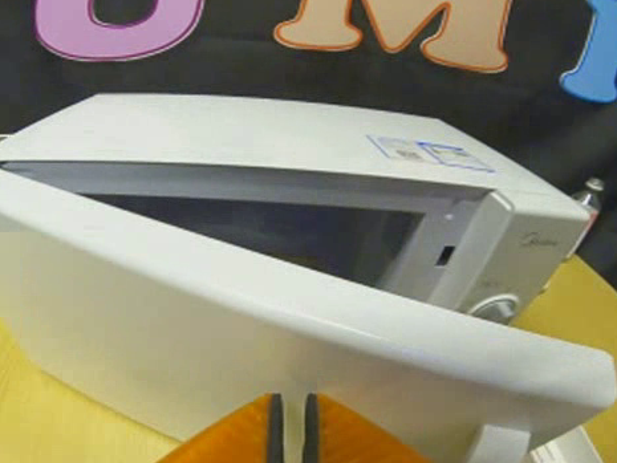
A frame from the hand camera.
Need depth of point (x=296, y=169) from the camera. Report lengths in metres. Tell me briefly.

About 0.220m.

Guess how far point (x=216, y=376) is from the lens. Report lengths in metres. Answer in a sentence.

It's roughly 0.170m from the lens.

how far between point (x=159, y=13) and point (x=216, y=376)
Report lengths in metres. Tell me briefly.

Somewhere around 0.540m.

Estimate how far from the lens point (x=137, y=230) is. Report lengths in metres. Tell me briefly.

Looks like 0.154m.

